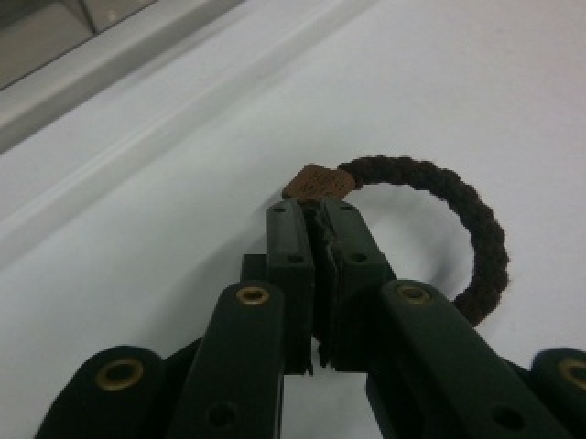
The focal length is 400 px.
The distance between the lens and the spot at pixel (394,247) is 5in.
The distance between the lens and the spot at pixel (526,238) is 5in.
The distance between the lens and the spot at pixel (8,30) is 6in.
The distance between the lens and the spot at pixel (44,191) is 5in.
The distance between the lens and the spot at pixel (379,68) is 6in.
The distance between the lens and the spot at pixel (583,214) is 6in.
